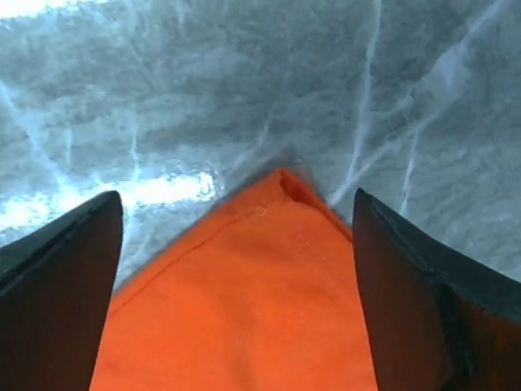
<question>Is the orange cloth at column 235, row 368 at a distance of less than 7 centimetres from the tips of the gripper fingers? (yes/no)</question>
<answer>No</answer>
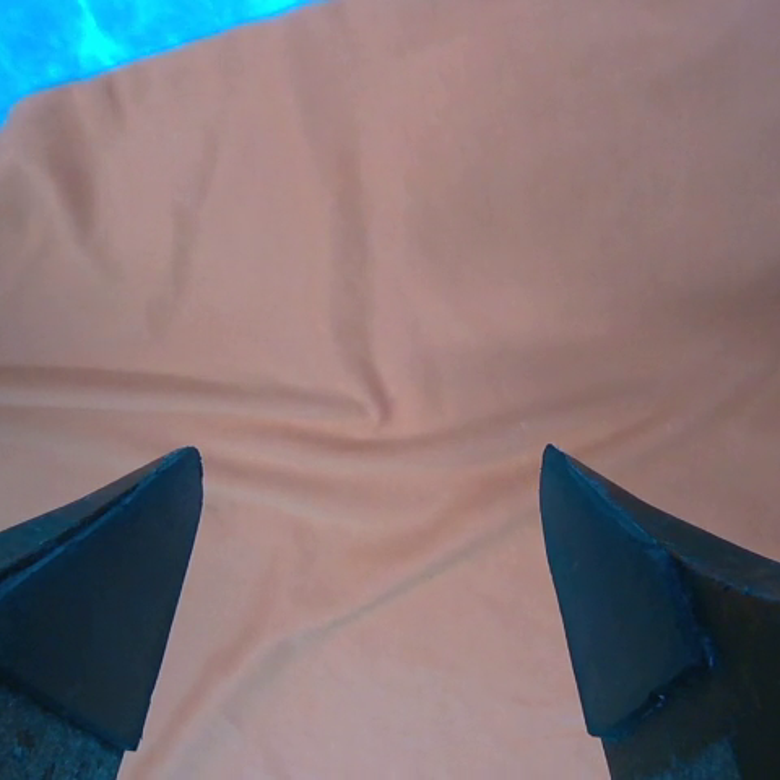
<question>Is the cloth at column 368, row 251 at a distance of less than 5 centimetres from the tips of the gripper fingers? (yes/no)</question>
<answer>No</answer>
